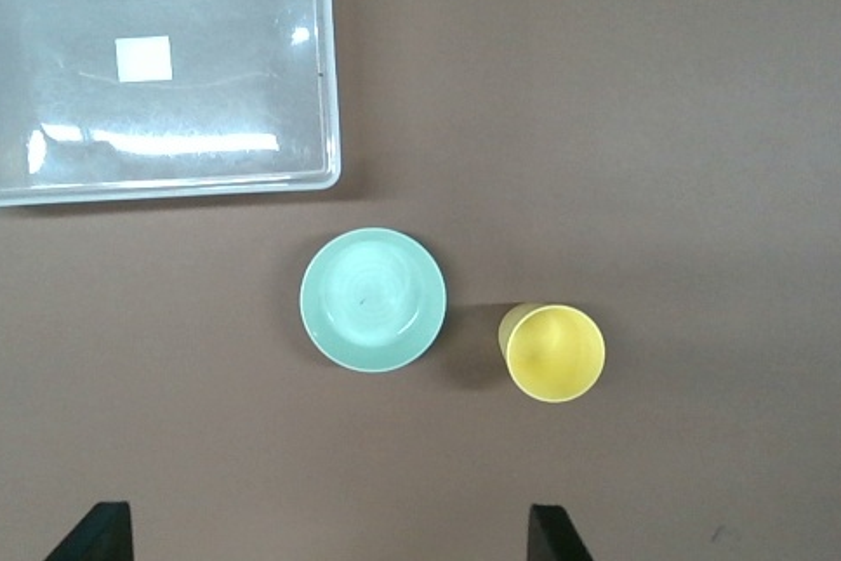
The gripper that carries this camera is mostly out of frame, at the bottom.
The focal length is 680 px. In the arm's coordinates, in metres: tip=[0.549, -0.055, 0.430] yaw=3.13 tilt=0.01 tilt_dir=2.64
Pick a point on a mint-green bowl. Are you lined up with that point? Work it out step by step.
Mint-green bowl: at (372, 287)
Going straight down, the gripper lands at: (355, 315)
Error right in the picture: about 0.016 m
Error up in the picture: about 0.024 m
Picture right, in the arm's axes = (cos(yaw), sin(yaw)) = (cos(3.13), sin(3.13)) = (-1.000, 0.012)
Picture up, in the arm's axes = (-sin(yaw), cos(yaw)) = (-0.012, -1.000)
Move = error right * picture right + error up * picture up = 0.016 * (-1.000, 0.012) + 0.024 * (-0.012, -1.000) = (-0.016, -0.024) m
Goal = tip + move = (0.549, -0.055) + (-0.016, -0.024) = (0.533, -0.079) m
Distance to move = sqrt((-0.016)^2 + (-0.024)^2) = 0.029 m
Lined up (within 0.02 m)? 0.029 >= 0.02, so no
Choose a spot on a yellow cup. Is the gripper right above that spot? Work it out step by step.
Yellow cup: at (553, 348)
Going straight down, the gripper lands at: (355, 315)
Error right in the picture: about 0.169 m
Error up in the picture: about -0.029 m
Picture right, in the arm's axes = (cos(yaw), sin(yaw)) = (cos(3.13), sin(3.13)) = (-1.000, 0.012)
Picture up, in the arm's axes = (-sin(yaw), cos(yaw)) = (-0.012, -1.000)
Move = error right * picture right + error up * picture up = 0.169 * (-1.000, 0.012) + (-0.029) * (-0.012, -1.000) = (-0.169, 0.031) m
Goal = tip + move = (0.549, -0.055) + (-0.169, 0.031) = (0.380, -0.024) m
Distance to move = sqrt((-0.169)^2 + 0.031^2) = 0.172 m
Lined up (within 0.02 m)? 0.172 >= 0.02, so no
